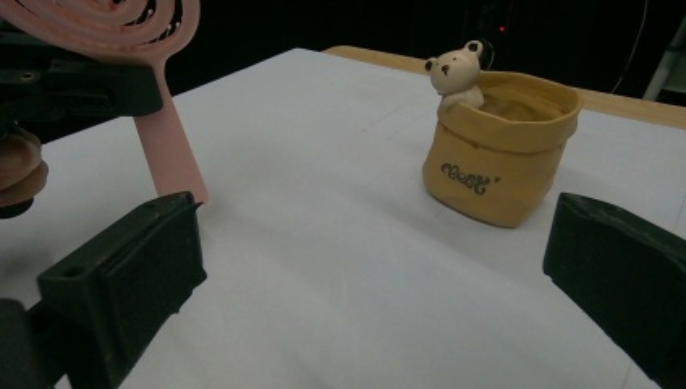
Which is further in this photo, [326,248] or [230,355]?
[326,248]

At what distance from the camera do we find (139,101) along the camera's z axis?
16.4cm

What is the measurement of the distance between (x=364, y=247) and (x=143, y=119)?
0.476 feet

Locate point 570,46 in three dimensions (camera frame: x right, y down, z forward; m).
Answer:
(0.904, -0.590, 1.376)

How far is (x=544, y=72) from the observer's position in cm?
148.5

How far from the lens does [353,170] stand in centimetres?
29.1

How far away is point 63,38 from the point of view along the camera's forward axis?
139 mm

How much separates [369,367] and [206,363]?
0.08 metres

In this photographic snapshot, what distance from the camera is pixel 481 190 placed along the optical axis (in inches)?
8.36

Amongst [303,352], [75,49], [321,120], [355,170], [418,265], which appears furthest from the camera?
[321,120]

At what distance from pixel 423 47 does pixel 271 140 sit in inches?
51.22

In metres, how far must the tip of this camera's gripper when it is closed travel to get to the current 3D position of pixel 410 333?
0.09

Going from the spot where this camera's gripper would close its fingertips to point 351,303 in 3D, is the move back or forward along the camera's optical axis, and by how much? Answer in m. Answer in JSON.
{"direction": "forward", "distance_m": 0.081}

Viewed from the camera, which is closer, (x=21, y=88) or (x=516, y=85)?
(x=21, y=88)

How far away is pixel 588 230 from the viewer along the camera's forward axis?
68mm

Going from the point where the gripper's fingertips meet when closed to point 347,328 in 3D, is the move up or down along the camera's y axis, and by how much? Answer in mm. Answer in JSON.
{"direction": "down", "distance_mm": 61}

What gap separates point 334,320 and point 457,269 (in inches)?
3.02

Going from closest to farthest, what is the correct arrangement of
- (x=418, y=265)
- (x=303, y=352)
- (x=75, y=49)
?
(x=75, y=49) < (x=303, y=352) < (x=418, y=265)

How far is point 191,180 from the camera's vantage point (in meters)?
0.21

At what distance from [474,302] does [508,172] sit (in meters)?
0.07

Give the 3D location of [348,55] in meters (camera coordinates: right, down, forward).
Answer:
(0.012, -0.232, 0.582)

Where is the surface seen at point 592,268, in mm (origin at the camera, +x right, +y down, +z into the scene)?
(50, 14, 70)

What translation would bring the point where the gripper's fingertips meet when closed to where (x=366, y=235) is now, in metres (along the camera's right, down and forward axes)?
(0.007, 0.018, 0.120)

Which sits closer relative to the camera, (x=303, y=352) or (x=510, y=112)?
(x=303, y=352)

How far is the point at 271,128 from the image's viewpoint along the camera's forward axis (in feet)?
1.18

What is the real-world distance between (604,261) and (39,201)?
0.38 meters

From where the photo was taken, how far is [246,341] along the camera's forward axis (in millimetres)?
182
